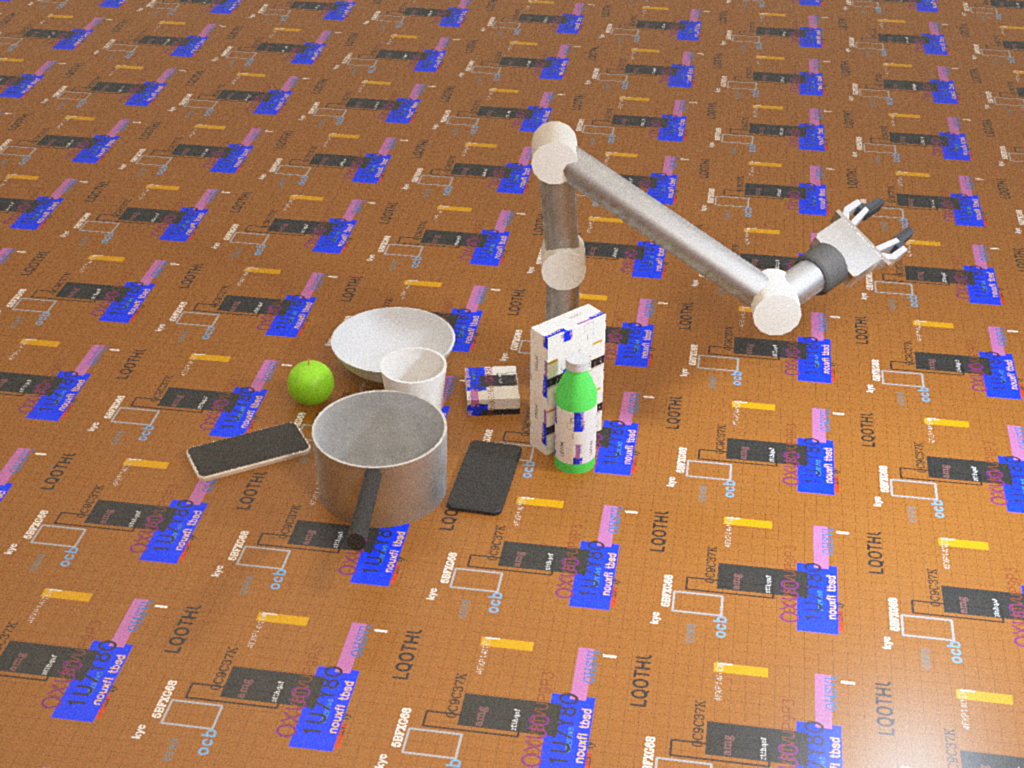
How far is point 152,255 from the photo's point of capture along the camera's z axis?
8.154ft

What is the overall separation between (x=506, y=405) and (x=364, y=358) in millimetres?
249

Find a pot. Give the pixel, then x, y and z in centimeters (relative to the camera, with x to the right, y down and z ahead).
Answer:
(380, 442), at (-17.5, 7.8, 202.4)

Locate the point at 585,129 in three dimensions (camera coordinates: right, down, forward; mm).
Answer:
(140, -486, 2901)

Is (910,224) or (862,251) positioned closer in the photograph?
(862,251)

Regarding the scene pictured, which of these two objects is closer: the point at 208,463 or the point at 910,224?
the point at 208,463

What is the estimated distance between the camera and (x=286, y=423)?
207.2cm

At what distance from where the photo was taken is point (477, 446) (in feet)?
6.652

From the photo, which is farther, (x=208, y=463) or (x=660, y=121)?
(x=660, y=121)

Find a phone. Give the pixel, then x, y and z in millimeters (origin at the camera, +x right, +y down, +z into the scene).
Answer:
[484,478], at (-36, 122, 1969)

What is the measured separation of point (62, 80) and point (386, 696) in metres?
1.905

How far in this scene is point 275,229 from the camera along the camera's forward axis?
2561 millimetres

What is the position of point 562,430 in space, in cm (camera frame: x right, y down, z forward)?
(6.5, 6.0, 196.1)

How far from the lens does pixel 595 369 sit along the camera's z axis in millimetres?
2009

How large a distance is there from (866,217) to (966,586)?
51.4 centimetres

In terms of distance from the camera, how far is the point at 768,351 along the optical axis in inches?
88.21

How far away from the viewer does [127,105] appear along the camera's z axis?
9.830 feet

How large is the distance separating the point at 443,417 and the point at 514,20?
1.693m

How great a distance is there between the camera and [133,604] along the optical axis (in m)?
1.779
